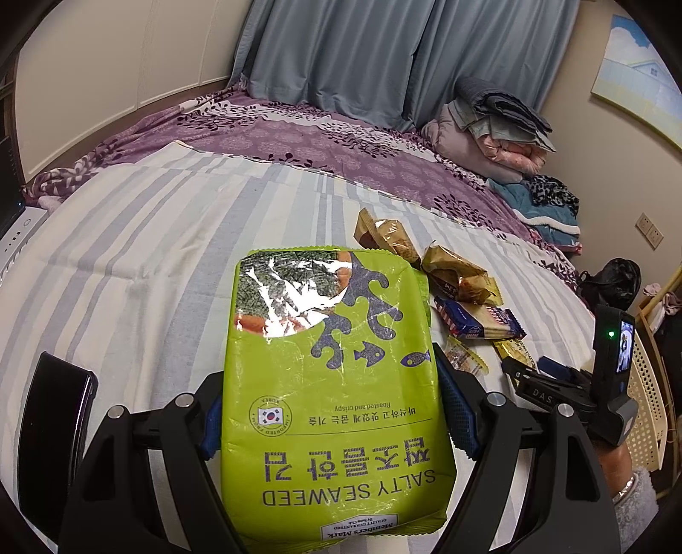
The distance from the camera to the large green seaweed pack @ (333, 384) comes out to 8.4 cm.
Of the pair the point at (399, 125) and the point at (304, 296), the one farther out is the point at (399, 125).
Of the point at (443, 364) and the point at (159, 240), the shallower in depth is the point at (443, 364).
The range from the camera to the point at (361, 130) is 107.1 cm.
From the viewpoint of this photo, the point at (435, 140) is 121.1 cm away.
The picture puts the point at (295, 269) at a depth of 10.6 cm.
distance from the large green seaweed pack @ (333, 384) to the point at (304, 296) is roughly 3.5 cm
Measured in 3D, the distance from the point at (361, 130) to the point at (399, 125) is 34.4 cm.
